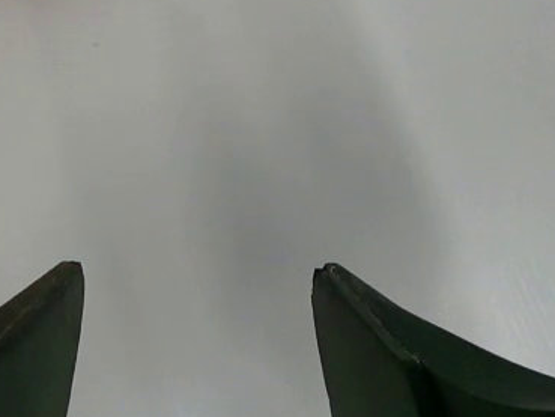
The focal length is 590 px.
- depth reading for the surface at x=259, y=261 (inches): 15.6
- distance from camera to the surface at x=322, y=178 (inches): 15.6
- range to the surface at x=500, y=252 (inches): 14.6
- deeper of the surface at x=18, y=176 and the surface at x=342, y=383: surface at x=18, y=176
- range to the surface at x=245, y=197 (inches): 15.9
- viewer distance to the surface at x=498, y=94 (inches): 15.0
